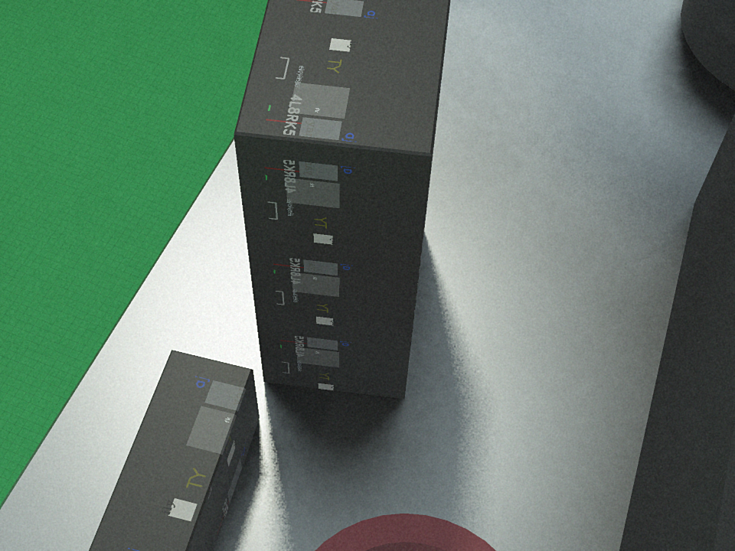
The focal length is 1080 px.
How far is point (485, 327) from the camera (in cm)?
51.4
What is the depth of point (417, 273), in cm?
40.6
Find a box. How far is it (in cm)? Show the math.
Location: (339, 185)
Edge pixels: (238, 178), (427, 199)
Size in pixels = sqrt((427 - 238)^2 + (199 - 178)^2) = 190 px
Actual size: about 6.5 cm
Depth = focal length * actual size / size in pixels = 1080 * 6.5 / 190 = 36.9 cm
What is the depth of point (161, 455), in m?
0.424
